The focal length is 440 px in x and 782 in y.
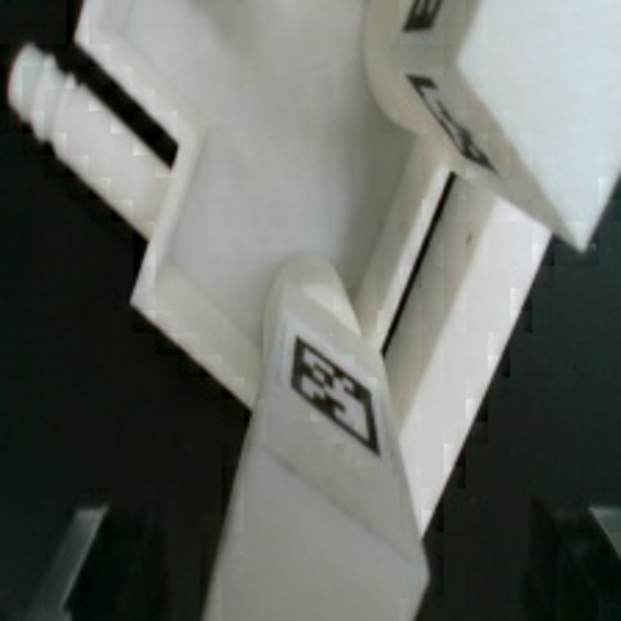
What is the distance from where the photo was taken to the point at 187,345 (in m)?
0.135

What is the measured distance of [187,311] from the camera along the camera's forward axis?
0.141 meters

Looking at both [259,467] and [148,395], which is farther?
[148,395]

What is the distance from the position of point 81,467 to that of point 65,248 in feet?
0.156

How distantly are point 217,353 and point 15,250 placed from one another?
7.6 centimetres

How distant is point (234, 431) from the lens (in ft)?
0.563

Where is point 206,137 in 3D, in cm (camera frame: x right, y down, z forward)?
(-3.7, -3.2, 14.9)

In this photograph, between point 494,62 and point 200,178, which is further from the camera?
point 200,178

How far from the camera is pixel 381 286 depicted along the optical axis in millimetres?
148

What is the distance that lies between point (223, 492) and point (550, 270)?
0.141m

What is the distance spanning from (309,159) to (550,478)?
135mm

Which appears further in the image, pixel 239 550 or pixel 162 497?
pixel 162 497

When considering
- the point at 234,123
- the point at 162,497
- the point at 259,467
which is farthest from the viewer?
the point at 162,497

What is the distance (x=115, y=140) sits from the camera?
13.3 cm

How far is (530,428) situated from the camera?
189 mm

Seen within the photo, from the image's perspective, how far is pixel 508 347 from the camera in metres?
0.181

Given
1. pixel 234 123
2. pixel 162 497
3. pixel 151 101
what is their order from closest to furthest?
pixel 151 101 < pixel 234 123 < pixel 162 497

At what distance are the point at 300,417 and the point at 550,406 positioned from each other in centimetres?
15.0

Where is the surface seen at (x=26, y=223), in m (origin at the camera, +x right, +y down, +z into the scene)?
(-0.099, -0.016, 0.150)

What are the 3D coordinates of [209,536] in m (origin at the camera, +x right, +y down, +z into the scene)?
(-0.043, 0.052, 0.177)

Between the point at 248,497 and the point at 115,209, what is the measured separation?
0.096 m

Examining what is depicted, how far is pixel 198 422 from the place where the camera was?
6.66 inches

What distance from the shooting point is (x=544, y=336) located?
0.598 feet
